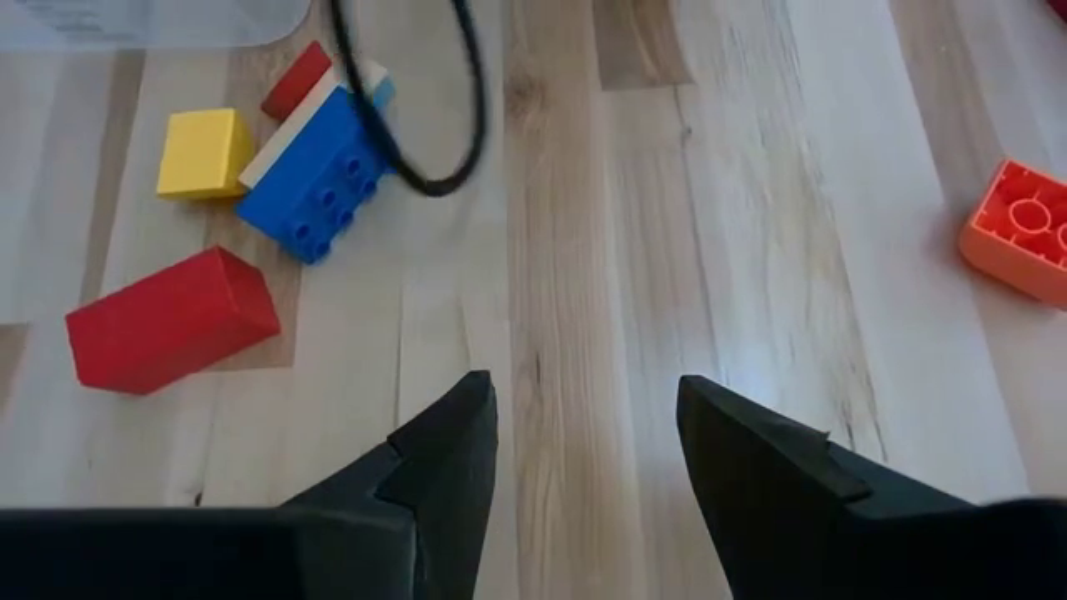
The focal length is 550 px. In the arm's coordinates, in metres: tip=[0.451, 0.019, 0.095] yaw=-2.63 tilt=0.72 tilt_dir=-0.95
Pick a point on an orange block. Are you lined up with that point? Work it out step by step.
Orange block: at (1012, 235)
Spot straight below the gripper: (593, 443)
Error right in the image ≈ 0.149 m
Error up in the image ≈ 0.069 m
Image right, in the arm's axes = (cos(yaw), sin(yaw)) = (cos(-2.63), sin(-2.63)) = (-0.872, -0.490)
Image up, in the arm's axes = (-sin(yaw), cos(yaw)) = (0.490, -0.872)
Move = error right × image right + error up × image up = 0.149 × (-0.872, -0.490) + 0.069 × (0.490, -0.872) = (-0.096, -0.133) m
Target = tip + move = (0.451, 0.019) + (-0.096, -0.133) = (0.355, -0.114) m
Length of the move = √((-0.096)² + (-0.133)²) = 0.164 m
Lined up (within 0.02 m)? 0.164 ≥ 0.02, so no
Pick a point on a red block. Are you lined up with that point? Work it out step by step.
Red block: at (190, 315)
Spot straight below the gripper: (593, 443)
Error right in the image ≈ -0.143 m
Error up in the image ≈ 0.041 m
Image right, in the arm's axes = (cos(yaw), sin(yaw)) = (cos(-2.63), sin(-2.63)) = (-0.872, -0.490)
Image up, in the arm's axes = (-sin(yaw), cos(yaw)) = (0.490, -0.872)
Move = error right × image right + error up × image up = -0.143 × (-0.872, -0.490) + 0.041 × (0.490, -0.872) = (0.145, 0.034) m
Target = tip + move = (0.451, 0.019) + (0.145, 0.034) = (0.596, 0.053) m
Length of the move = √(0.145² + 0.034²) = 0.149 m
Lined up (within 0.02 m)? 0.149 ≥ 0.02, so no
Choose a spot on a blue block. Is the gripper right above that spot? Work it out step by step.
Blue block: at (309, 194)
Spot straight below the gripper: (593, 443)
Error right in the image ≈ -0.105 m
Error up in the image ≈ 0.089 m
Image right, in the arm's axes = (cos(yaw), sin(yaw)) = (cos(-2.63), sin(-2.63)) = (-0.872, -0.490)
Image up, in the arm's axes = (-sin(yaw), cos(yaw)) = (0.490, -0.872)
Move = error right × image right + error up × image up = -0.105 × (-0.872, -0.490) + 0.089 × (0.490, -0.872) = (0.135, -0.026) m
Target = tip + move = (0.451, 0.019) + (0.135, -0.026) = (0.586, -0.007) m
Length of the move = √(0.135² + (-0.026)²) = 0.137 m
Lined up (within 0.02 m)? 0.137 ≥ 0.02, so no
